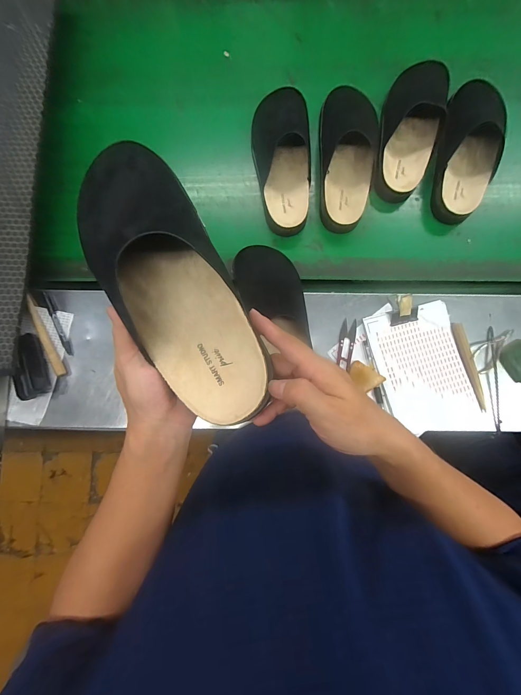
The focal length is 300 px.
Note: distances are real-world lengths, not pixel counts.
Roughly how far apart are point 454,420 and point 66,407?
681 mm

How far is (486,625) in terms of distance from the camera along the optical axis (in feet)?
0.535

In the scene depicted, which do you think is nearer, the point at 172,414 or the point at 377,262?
the point at 172,414

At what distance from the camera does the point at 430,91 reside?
53.2 cm

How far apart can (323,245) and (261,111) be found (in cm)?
27.6

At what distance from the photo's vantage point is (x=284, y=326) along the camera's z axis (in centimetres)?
49.1

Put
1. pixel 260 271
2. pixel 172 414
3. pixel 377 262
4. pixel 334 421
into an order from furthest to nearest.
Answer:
pixel 377 262 > pixel 260 271 > pixel 172 414 > pixel 334 421

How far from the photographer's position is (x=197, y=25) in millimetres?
620

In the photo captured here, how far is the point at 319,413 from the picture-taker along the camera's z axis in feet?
0.712

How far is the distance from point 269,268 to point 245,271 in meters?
0.041

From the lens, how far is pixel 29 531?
121.5 centimetres

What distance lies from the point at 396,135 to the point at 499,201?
0.243m

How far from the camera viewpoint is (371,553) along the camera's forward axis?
0.205 meters

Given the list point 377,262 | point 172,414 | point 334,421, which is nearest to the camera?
point 334,421

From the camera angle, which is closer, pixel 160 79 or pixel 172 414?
pixel 172 414

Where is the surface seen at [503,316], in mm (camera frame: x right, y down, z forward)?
(443, -57, 548)

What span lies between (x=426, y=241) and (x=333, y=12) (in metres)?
0.560

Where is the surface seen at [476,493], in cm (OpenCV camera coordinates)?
(20.0, 13.5, 27.8)

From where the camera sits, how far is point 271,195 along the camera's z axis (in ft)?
1.840

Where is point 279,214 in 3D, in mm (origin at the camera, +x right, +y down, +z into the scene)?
(36, -245, 553)

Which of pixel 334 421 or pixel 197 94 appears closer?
pixel 334 421

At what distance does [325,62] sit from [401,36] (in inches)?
6.65

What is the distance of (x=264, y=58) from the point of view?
63.7cm
